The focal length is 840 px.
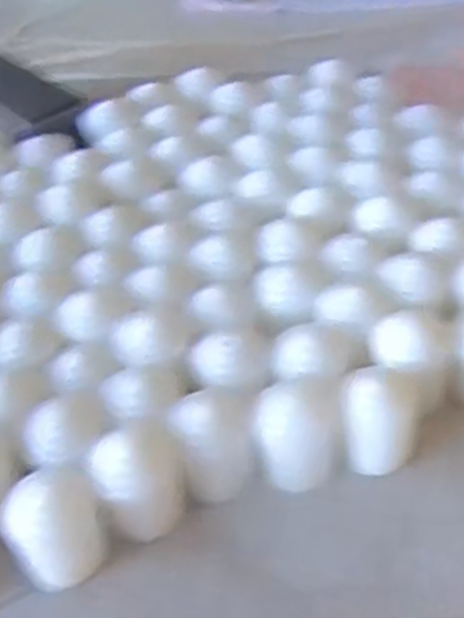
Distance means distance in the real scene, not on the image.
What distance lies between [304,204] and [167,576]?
22.7 centimetres

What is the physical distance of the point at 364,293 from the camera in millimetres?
426

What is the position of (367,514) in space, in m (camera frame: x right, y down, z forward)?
(0.061, 0.093, 0.375)

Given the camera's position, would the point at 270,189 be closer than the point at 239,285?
No

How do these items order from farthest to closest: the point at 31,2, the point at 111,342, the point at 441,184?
1. the point at 31,2
2. the point at 441,184
3. the point at 111,342

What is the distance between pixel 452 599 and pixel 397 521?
0.138 ft

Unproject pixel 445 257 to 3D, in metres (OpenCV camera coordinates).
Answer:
(0.114, -0.028, 0.440)

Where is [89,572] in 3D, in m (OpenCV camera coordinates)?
(-0.062, 0.115, 0.371)

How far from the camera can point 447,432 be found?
0.402m

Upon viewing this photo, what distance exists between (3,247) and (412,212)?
236 millimetres

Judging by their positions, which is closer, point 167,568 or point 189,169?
point 167,568

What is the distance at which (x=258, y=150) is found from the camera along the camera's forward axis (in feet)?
1.772

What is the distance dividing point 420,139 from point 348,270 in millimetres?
135

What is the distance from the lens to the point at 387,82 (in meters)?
0.616

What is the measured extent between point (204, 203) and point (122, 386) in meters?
0.149

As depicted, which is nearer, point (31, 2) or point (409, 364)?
point (409, 364)

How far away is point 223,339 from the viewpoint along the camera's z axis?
16.45 inches

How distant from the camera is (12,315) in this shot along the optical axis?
445 mm

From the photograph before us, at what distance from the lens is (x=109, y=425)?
382mm

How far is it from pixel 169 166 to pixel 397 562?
0.949ft

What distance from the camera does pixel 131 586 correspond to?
1.207 feet

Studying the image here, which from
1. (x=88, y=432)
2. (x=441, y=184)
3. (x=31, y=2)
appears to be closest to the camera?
(x=88, y=432)

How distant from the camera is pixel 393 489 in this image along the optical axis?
0.382m
